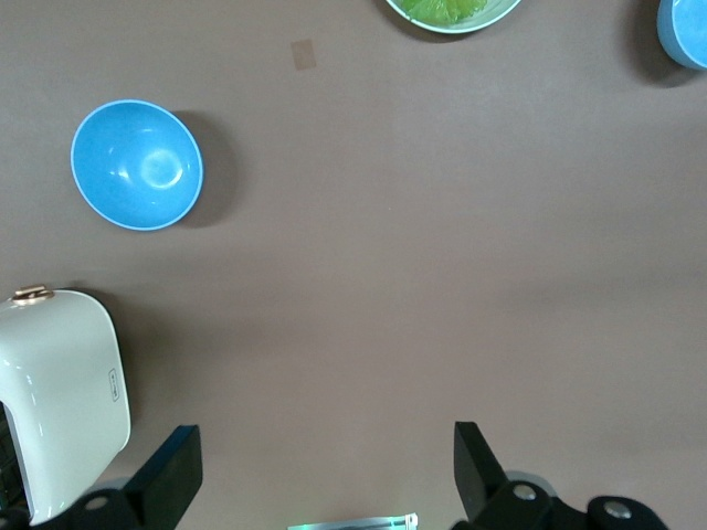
Prompt: Depth to pixel x=440, y=52, please. Measure in centimetres.
Response: 48.8

Prompt: Could you estimate how far pixel x=439, y=146 is from the camera? Measure in centimetres.
Response: 51.3

Prompt: How far off is pixel x=439, y=146 from pixel x=182, y=81? Measure in centimetres.
Response: 30.4

